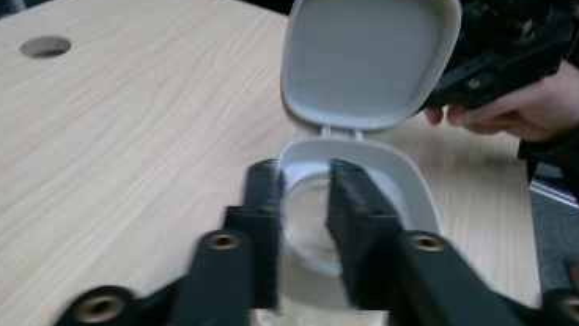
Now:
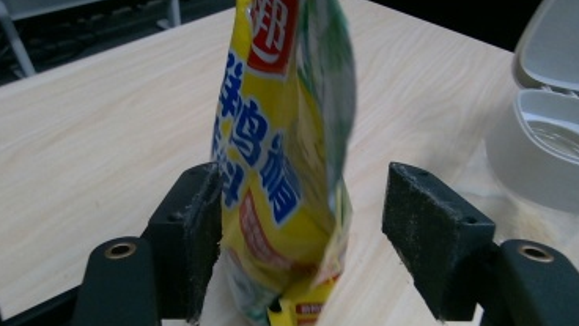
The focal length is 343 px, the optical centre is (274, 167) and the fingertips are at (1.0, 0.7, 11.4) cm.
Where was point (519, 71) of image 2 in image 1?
[289, 110]
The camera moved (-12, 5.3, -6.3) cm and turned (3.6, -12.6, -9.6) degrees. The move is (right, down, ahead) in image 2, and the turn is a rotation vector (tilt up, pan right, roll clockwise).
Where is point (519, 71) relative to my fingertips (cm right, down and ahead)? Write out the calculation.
In image 1: (289, 110)
Lens distortion: small
Without the rotation = (289, 110) rotated by (-3.6, 12.6, 9.6) degrees = (374, 140)
Parallax in x = 374 - 519 = -145 px
Pixels from centre = 374 - 274 = 100 px
Depth = (focal length · move right - pixels from centre · move ahead) / parallax = (343 · (-12) - 100 · (-6.3)) / (-145) = (-4116 - (-630)) / (-145) = -3486 / (-145) = 24.0 cm
Right of the camera ≈ 17.4 cm
Down from the camera ≈ -6.8 cm
Offset = (right, down, depth) - fingertips = (17.4, -6.8, 24.0) - (1.0, 0.7, 11.4) = (16.4, -7.5, 12.6) cm
If I closed now, would that point be between the fingertips? no
